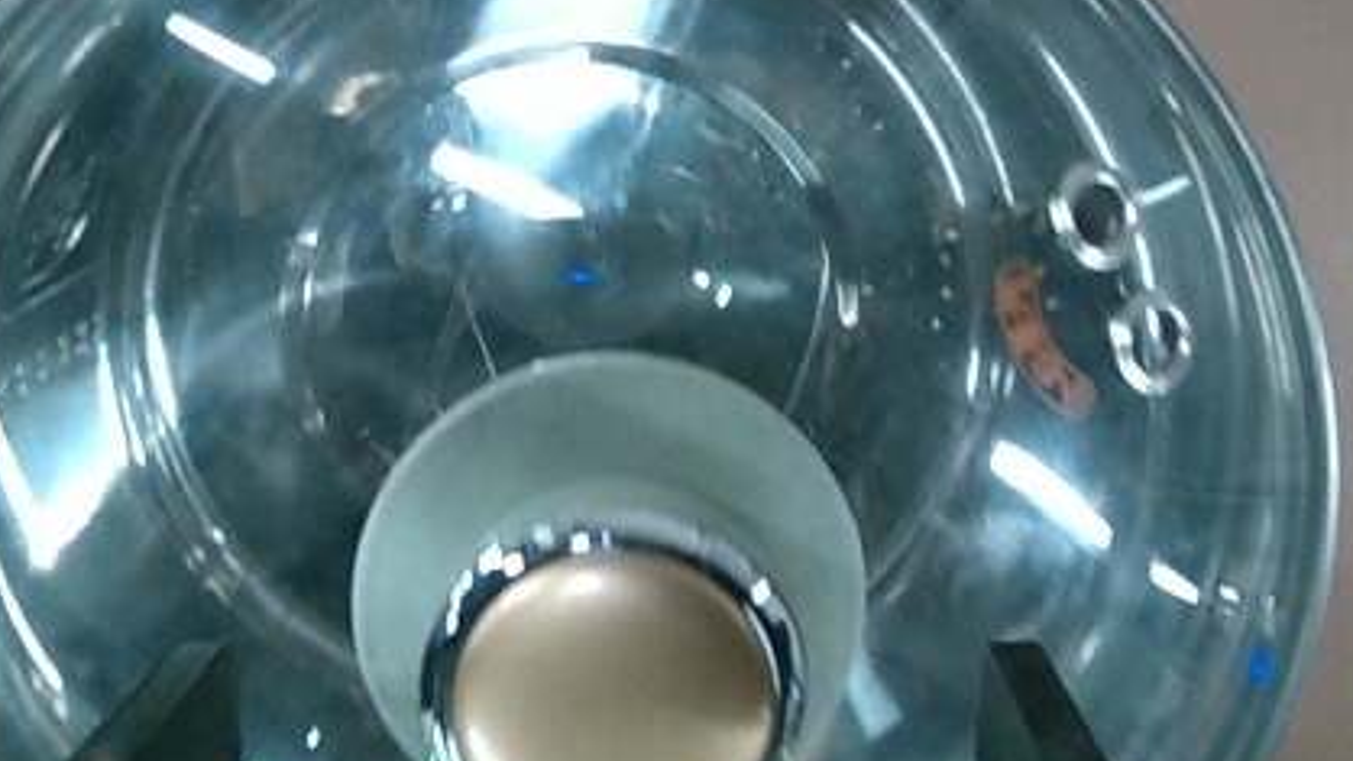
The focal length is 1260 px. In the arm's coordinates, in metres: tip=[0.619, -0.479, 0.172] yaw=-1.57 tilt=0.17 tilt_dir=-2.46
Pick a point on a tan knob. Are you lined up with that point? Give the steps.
Tan knob: at (616, 704)
Spot straight below the gripper: (611, 669)
Gap right in the picture ≈ 0.000 m
Gap up in the picture ≈ 0.011 m (measured in the arm's xy plane; from this camera angle, the point appears below the landing spot)
Picture right, in the arm's axes = (cos(yaw), sin(yaw)) = (cos(-1.57), sin(-1.57)) = (0.001, -1.000)
Picture up, in the arm's axes = (-sin(yaw), cos(yaw)) = (1.000, 0.001)
Move = gap right × picture right + gap up × picture up = 0.000 × (0.001, -1.000) + 0.011 × (1.000, 0.001) = (0.011, 0.000) m
Target = tip + move = (0.619, -0.479) + (0.011, 0.000) = (0.630, -0.479) m
Distance to move = √(0.011² + 0.000²) = 0.011 m
Lined up (within 0.02 m)? 0.011 < 0.02, so yes
